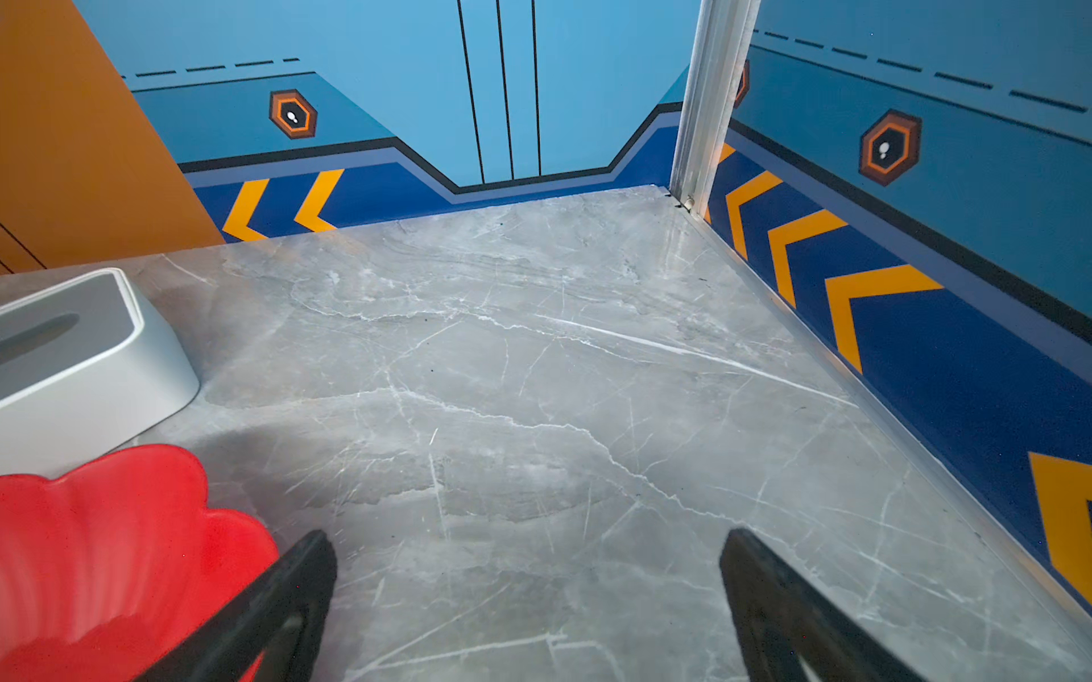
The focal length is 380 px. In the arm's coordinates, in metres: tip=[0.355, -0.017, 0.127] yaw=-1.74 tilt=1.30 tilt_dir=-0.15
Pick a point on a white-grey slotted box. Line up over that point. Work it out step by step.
White-grey slotted box: pixel (96, 373)
Where the gripper would land: (545, 651)
Error right in the image: about -0.268 m
Error up in the image: about 0.122 m
Image right, in the arm's axes = (cos(yaw), sin(yaw)) = (cos(-1.74), sin(-1.74)) = (-0.168, -0.986)
Image up, in the arm's axes = (-sin(yaw), cos(yaw)) = (0.986, -0.168)
Move = error right * image right + error up * image up = -0.268 * (-0.168, -0.986) + 0.122 * (0.986, -0.168) = (0.165, 0.244) m
Goal = tip + move = (0.355, -0.017) + (0.165, 0.244) = (0.520, 0.227) m
Length of the move = sqrt(0.165^2 + 0.244^2) = 0.295 m
Lined up before the move (within 0.02 m)? 0.295 >= 0.02, so no
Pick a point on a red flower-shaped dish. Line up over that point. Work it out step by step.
Red flower-shaped dish: pixel (123, 562)
Where the gripper would land: (545, 651)
Error right in the image: about -0.207 m
Error up in the image: about 0.033 m
Image right, in the arm's axes = (cos(yaw), sin(yaw)) = (cos(-1.74), sin(-1.74)) = (-0.168, -0.986)
Image up, in the arm's axes = (-sin(yaw), cos(yaw)) = (0.986, -0.168)
Move = error right * image right + error up * image up = -0.207 * (-0.168, -0.986) + 0.033 * (0.986, -0.168) = (0.067, 0.199) m
Goal = tip + move = (0.355, -0.017) + (0.067, 0.199) = (0.422, 0.182) m
Length of the move = sqrt(0.067^2 + 0.199^2) = 0.210 m
Lined up before the move (within 0.02 m)? 0.210 >= 0.02, so no
